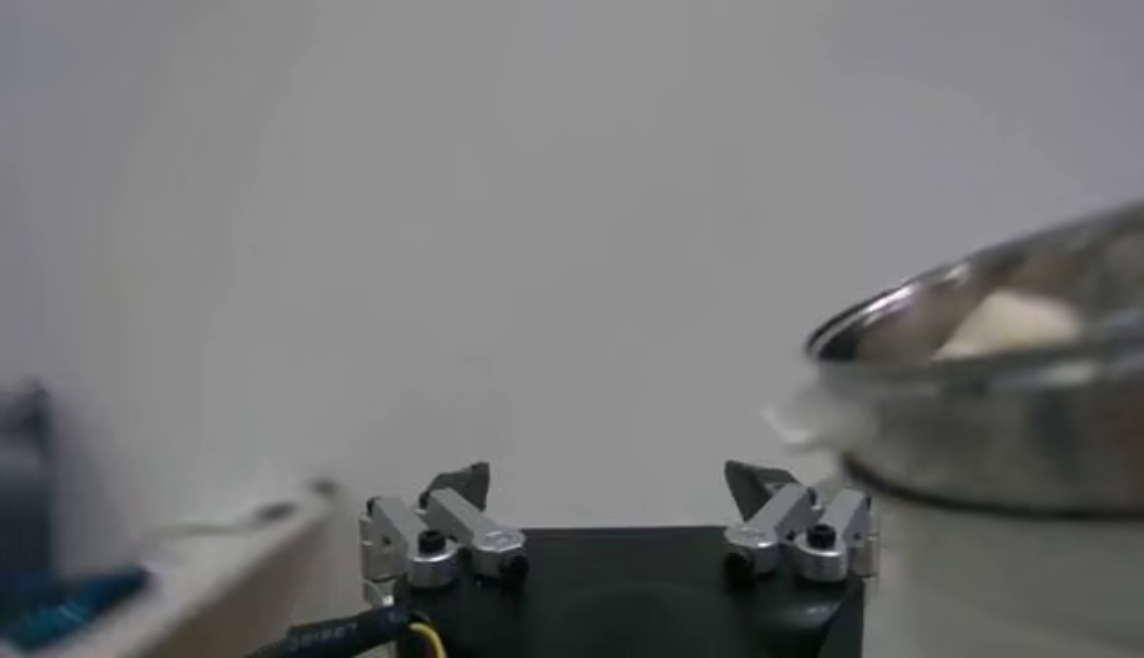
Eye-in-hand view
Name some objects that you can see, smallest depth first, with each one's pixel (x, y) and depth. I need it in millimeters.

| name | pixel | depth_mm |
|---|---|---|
| metal bowl | [1055, 430] | 220 |
| white object | [953, 583] | 288 |
| white object | [1005, 319] | 374 |
| dark blue object | [50, 612] | 436 |
| white object | [192, 576] | 500 |
| dark blue object | [25, 460] | 677 |

